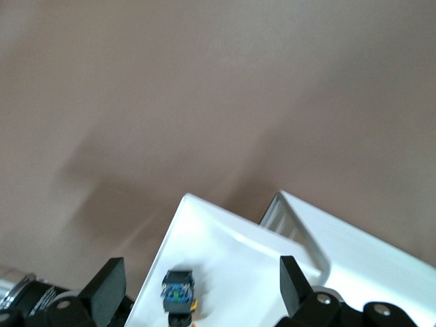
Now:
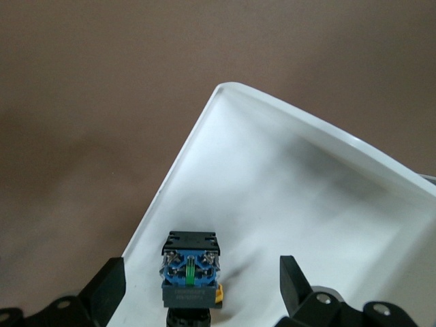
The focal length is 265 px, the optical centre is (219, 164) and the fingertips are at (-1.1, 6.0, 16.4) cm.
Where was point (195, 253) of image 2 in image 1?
[177, 284]
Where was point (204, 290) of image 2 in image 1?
[184, 304]
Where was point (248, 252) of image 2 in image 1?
[212, 281]
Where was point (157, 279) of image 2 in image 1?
[161, 298]
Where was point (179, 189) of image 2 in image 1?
[170, 248]
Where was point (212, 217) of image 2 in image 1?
[190, 262]
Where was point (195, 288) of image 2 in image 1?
[179, 303]
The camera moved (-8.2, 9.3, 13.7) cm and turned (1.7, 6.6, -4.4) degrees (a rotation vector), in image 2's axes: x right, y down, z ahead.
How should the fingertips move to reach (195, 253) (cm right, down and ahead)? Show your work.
Match in image 1: (177, 284)
Lens distortion: small
Corrected for the turn = (177, 284) rotated by (-1.7, -6.6, 4.4) degrees = (134, 292)
Shift in x = 134 − 195 = -61 px
Pixels from centre = 134 − 219 = -85 px
Depth = (focal length × move right − pixels from centre × move ahead) ÷ shift = (265 × (-8.2) − (-85) × 13.7) ÷ (-61) = (-2173 − (-1164.5)) ÷ (-61) = -1008.5 ÷ (-61) = 16.5 cm
Right of the camera = (x − centre x) × depth ÷ focal length = (195 − 219) × 16.5 ÷ 265 = -1.5 cm
Down from the camera = (y − centre y) × depth ÷ focal length = (253 − 164) × 16.5 ÷ 265 = 5.5 cm
Offset = (right, down, depth) − fingertips = (-1.5, 5.5, 16.5) − (-1.1, 6.0, 16.4) = (-0.4, -0.5, 0.1) cm
Is that point where the fingertips would close? yes
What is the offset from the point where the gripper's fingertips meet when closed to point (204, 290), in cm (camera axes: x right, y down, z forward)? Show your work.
Match in image 1: (184, 304)
Lens distortion: small
Corrected for the turn = (184, 304) rotated by (-1.7, -6.6, 4.4) degrees = (140, 313)
Shift in x = 140 − 204 = -64 px
Pixels from centre = 140 − 219 = -79 px
Depth = (focal length × move right − pixels from centre × move ahead) ÷ shift = (265 × (-8.2) − (-79) × 13.7) ÷ (-64) = (-2173 − (-1082.3)) ÷ (-64) = -1090.7 ÷ (-64) = 17.0 cm
Right of the camera = (x − centre x) × depth ÷ focal length = (204 − 219) × 17.0 ÷ 265 = -1.0 cm
Down from the camera = (y − centre y) × depth ÷ focal length = (290 − 164) × 17.0 ÷ 265 = 8.1 cm
Offset = (right, down, depth) − fingertips = (-1.0, 8.1, 17.0) − (-1.1, 6.0, 16.4) = (0.1, 2.1, 0.6) cm
Is that point where the fingertips would close? no
